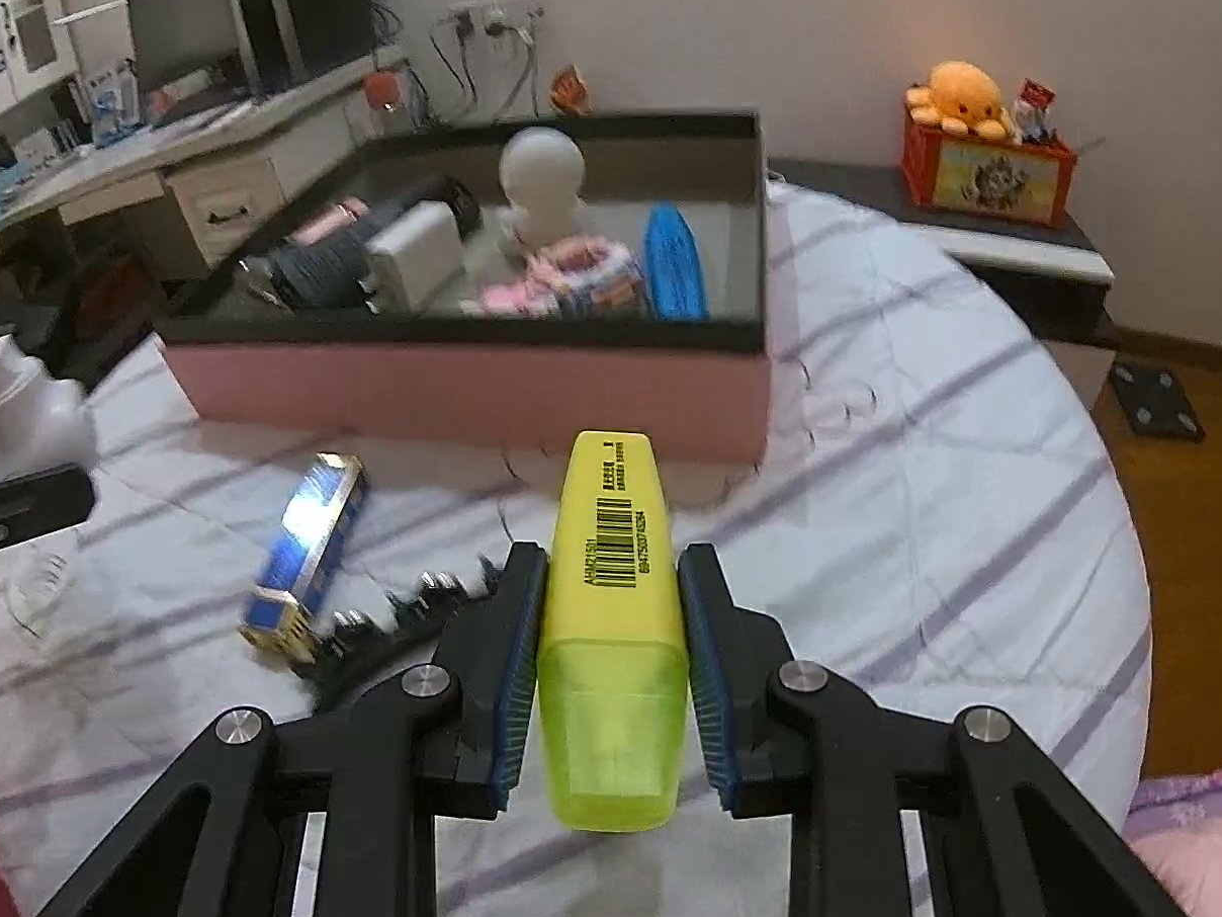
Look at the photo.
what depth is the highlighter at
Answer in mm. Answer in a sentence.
Seen from the camera, the highlighter lies at a depth of 92 millimetres.

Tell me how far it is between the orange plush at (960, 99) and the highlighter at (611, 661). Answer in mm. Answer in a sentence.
The estimated distance from the highlighter at (611, 661) to the orange plush at (960, 99) is 1148 millimetres.

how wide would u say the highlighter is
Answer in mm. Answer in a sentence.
To grasp the highlighter, the gripper must open about 23 millimetres.

